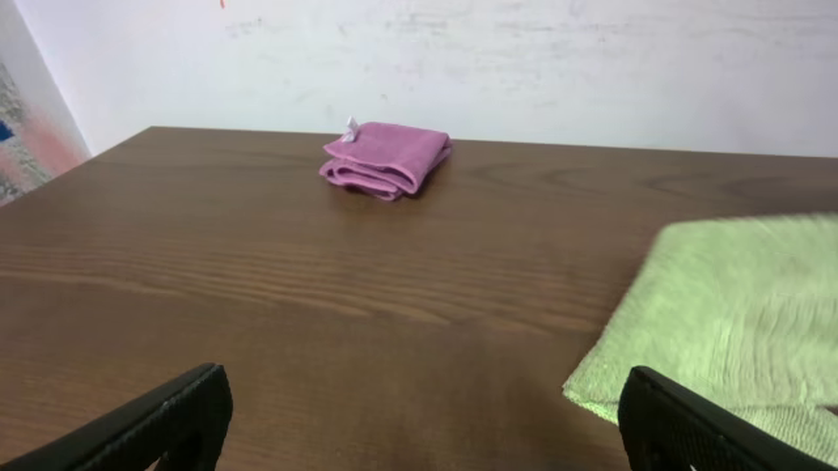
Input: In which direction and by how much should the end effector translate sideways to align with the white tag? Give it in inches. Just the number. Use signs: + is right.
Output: -3.4
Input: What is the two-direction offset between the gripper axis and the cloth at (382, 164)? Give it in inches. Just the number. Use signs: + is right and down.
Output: -1.7, 2.3
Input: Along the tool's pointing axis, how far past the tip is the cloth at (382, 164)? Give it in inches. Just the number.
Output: 14.5
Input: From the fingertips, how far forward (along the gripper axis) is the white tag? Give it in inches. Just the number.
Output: 16.9
